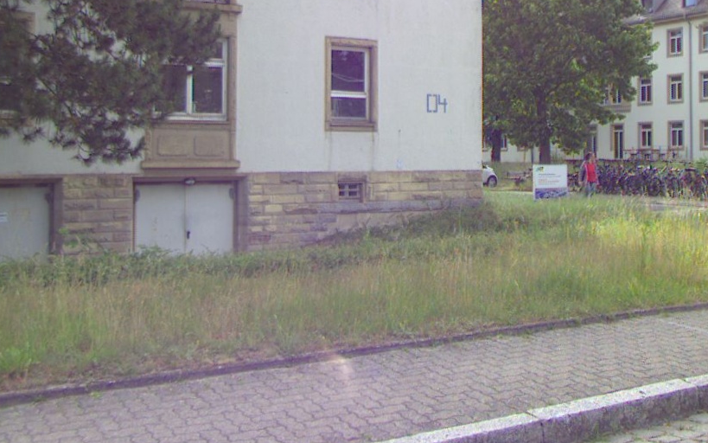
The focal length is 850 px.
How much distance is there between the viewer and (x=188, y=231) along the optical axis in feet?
65.1

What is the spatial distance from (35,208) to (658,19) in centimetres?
5898

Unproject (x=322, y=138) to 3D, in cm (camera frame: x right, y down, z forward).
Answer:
(-78, -197, 2103)

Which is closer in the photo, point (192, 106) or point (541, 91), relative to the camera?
point (192, 106)

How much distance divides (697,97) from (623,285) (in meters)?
60.9

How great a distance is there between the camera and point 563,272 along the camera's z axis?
8170 millimetres

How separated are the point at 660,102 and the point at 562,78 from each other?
30.9 m

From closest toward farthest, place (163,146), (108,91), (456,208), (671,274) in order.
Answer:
(671,274) → (108,91) → (163,146) → (456,208)

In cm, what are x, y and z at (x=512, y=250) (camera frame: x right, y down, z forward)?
(194, 33, 1052)

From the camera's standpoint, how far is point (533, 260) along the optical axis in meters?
8.81

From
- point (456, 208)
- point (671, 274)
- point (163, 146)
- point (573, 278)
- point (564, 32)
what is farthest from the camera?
point (564, 32)

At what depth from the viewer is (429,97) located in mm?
22572

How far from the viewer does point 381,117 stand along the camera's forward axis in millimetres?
21839

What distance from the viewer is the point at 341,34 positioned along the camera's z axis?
21048 mm

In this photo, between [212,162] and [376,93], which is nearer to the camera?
[212,162]

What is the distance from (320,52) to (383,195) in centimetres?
392

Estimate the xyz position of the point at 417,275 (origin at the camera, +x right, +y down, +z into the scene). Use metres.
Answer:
(0.63, 0.50, 8.48)

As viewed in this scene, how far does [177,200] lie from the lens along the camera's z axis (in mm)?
19657

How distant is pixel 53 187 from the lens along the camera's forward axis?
59.0 feet

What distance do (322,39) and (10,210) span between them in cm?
809

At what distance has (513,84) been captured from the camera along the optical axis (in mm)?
34373

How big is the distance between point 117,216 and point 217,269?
31.2 ft

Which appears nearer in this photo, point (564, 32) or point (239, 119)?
point (239, 119)
